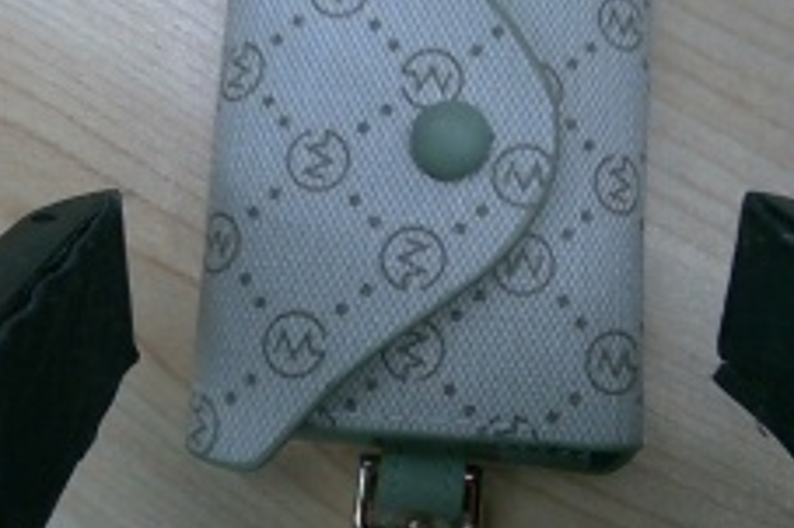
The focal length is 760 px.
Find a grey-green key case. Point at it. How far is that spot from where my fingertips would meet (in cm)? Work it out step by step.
Where the fingertips would meet: at (419, 225), depth ~ 11.2 cm
Grey-green key case: at (431, 113), depth ~ 10.3 cm
Ahead = object depth - fingertip depth = 10.3 - 11.2 = -0.9 cm
Right of the fingertips ~ 0.1 cm
Down from the fingertips ~ -1.6 cm
Straight-line distance = sqrt(ahead**2 + right**2 + down**2) = sqrt((-0.9)**2 + 0.1**2 + (-1.6)**2) = 1.8 cm
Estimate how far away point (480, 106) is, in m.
0.103
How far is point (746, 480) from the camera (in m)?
0.118
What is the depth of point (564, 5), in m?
0.111
